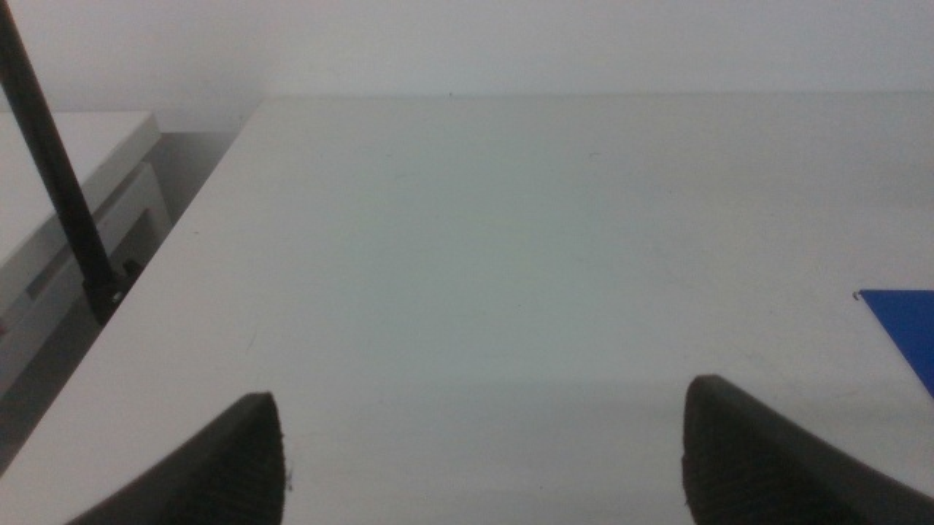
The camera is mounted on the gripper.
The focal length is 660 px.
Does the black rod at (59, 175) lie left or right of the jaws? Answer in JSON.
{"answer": "left"}
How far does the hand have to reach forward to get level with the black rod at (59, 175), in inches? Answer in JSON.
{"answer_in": 11.6}
